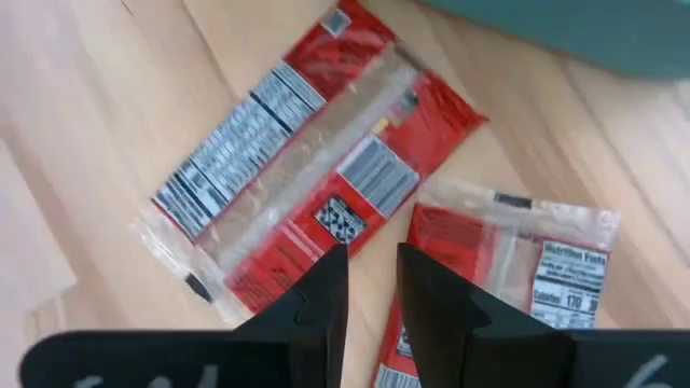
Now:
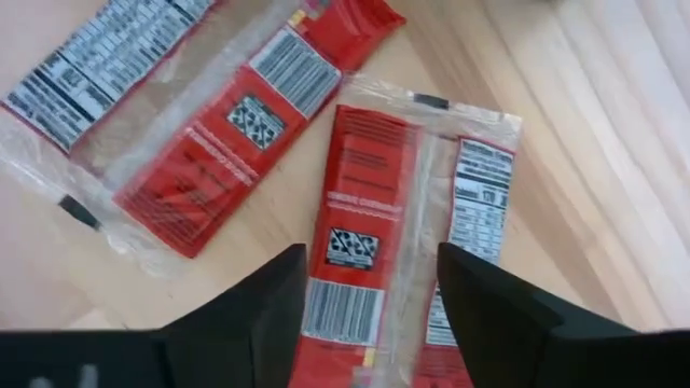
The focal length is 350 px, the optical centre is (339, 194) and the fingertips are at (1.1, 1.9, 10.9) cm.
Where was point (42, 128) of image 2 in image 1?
[177, 220]
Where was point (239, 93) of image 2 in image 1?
[326, 195]
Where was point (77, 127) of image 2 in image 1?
[200, 222]
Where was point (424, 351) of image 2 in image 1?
out of view
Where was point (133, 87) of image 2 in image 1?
[242, 190]
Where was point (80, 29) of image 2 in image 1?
[206, 139]
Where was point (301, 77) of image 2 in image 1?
[382, 180]
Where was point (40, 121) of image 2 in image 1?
[176, 215]
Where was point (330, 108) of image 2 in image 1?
[408, 205]
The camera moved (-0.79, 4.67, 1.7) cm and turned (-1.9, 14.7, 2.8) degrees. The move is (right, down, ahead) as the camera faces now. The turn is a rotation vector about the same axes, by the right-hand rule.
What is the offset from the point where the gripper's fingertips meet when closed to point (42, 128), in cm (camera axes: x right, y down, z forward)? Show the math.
In image 1: (177, 220)
Lens distortion: small
Corrected for the turn = (177, 220) rotated by (1.9, -14.7, -2.8) degrees = (52, 224)
Shift in y = 224 - 128 = 96 px
Pixels from centre = 224 - 194 = 30 px
Depth = (focal length * move down - pixels from centre * move ahead) / shift = (350 * 4.67 - 30 * 1.7) / 96 = (1634.5 - 51) / 96 = 1583.5 / 96 = 16.5 cm
Right of the camera ~ -14.2 cm
Down from the camera ~ -3.2 cm
From the fingertips = (right, down, depth) - fingertips = (-14.2, -3.2, 16.5) - (1.1, 1.9, 10.9) = (-15.3, -5.1, 5.6) cm
Would closing now pinch that exact spot? no
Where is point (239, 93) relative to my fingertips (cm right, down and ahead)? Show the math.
In image 1: (326, 195)
Lens distortion: small
Corrected for the turn = (326, 195) rotated by (1.9, -14.7, -2.8) degrees = (233, 186)
Shift in y = 186 - 93 = 93 px
Pixels from centre = 186 - 194 = -8 px
Depth = (focal length * move down - pixels from centre * move ahead) / shift = (350 * 4.67 - (-8) * 1.7) / 93 = (1634.5 - (-13.6)) / 93 = 1648.1 / 93 = 17.7 cm
Right of the camera = (x - centre x) * depth / focal length = (239 - 339) * 17.7 / 350 = -5.1 cm
Down from the camera = (y - centre y) * depth / focal length = (93 - 194) * 17.7 / 350 = -5.1 cm
From the fingertips = (right, down, depth) - fingertips = (-5.1, -5.1, 17.7) - (1.1, 1.9, 10.9) = (-6.2, -7.0, 6.8) cm
Would closing now pinch that exact spot? no
